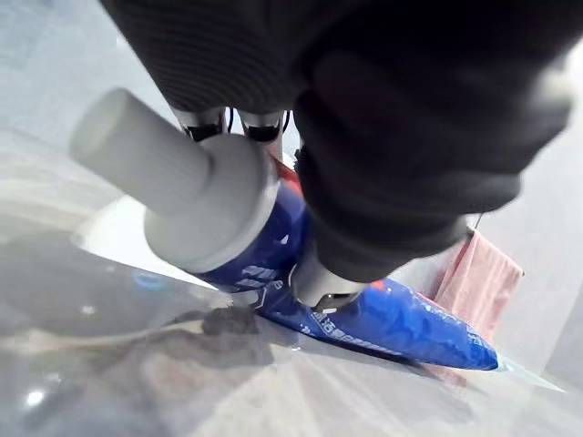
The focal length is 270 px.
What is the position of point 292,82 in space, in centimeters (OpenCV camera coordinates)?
(-0.1, -3.2, 6.0)

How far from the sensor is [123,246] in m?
0.096

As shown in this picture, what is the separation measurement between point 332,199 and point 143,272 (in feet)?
0.217

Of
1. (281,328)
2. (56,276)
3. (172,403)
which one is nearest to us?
(172,403)

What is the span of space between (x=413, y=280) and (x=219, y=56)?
745 millimetres

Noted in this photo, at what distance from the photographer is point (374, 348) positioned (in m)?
0.137

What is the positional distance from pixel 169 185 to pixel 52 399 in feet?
0.156

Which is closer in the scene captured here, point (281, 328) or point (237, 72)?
point (237, 72)

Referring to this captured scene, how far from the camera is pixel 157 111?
16.96 inches

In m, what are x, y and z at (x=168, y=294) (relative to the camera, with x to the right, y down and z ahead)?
(-0.036, 0.019, 0.077)

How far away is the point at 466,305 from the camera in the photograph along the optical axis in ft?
2.417

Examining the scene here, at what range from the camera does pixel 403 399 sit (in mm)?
104

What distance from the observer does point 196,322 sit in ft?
0.225

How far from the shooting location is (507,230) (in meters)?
0.728

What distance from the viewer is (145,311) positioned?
65 mm

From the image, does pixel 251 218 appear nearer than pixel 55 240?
Yes

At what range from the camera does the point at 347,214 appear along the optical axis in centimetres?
6.4

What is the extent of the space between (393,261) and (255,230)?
0.037m

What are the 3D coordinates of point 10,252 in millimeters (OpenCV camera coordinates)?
(-71, 6, 67)

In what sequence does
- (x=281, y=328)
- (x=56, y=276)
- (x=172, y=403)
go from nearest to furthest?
(x=172, y=403)
(x=56, y=276)
(x=281, y=328)

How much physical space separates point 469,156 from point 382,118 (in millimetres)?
17

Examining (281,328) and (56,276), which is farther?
(281,328)

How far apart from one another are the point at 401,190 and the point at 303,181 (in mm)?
25
